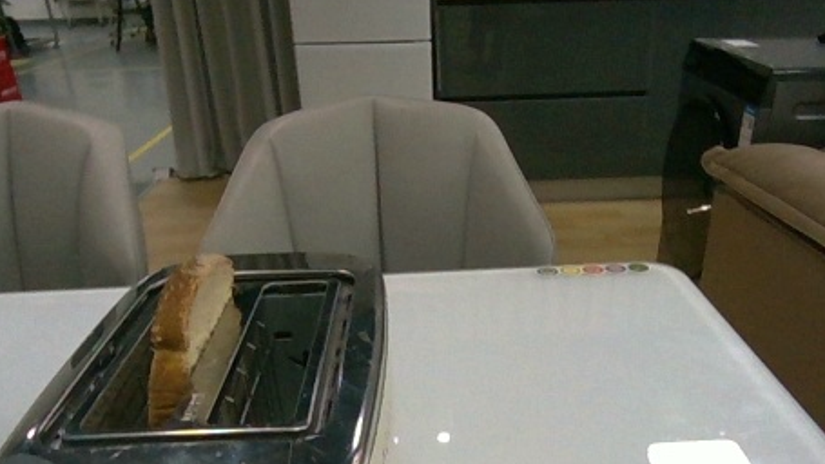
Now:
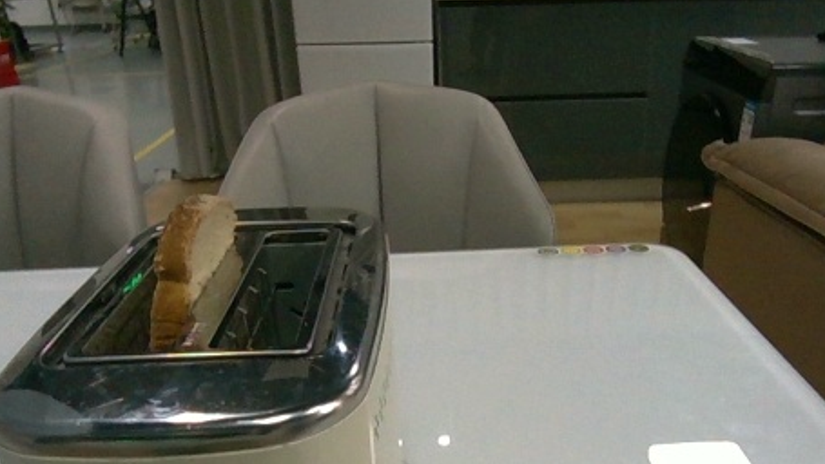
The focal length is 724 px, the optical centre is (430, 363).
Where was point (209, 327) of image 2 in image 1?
[207, 397]
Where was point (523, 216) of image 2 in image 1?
[522, 231]
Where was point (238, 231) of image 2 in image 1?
[236, 282]
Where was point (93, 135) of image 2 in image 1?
[90, 150]
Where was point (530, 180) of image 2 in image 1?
[528, 195]
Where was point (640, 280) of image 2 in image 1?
[640, 301]
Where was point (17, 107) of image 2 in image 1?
[13, 124]
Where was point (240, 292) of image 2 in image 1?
[239, 352]
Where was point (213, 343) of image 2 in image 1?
[211, 417]
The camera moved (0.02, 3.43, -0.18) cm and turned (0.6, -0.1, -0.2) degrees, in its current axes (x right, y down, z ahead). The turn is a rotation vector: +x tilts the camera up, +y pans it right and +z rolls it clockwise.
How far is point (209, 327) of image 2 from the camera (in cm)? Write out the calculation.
Same point in image 1: (207, 397)
Lens distortion: small
Without the rotation = (207, 397) rotated by (-0.6, 0.1, 0.2) degrees = (208, 404)
Shift in y = 404 - 327 = 77 px
Pixels from centre = 404 - 363 = 41 px
Depth = (focal length · move down - pixels from centre · move ahead) / shift = (724 · 3.43 - 41 · (-0.18)) / 77 = (2483.32 - (-7.38)) / 77 = 2490.7 / 77 = 32.3 cm
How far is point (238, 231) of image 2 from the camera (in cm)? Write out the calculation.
Same point in image 1: (236, 282)
Lens distortion: small
Without the rotation = (236, 282) rotated by (-0.6, 0.1, 0.2) degrees = (238, 289)
Shift in y = 289 - 231 = 58 px
Pixels from centre = 289 - 363 = -74 px
Depth = (focal length · move down - pixels from centre · move ahead) / shift = (724 · 3.43 - (-74) · (-0.18)) / 58 = (2483.32 - 13.32) / 58 = 2470 / 58 = 42.6 cm
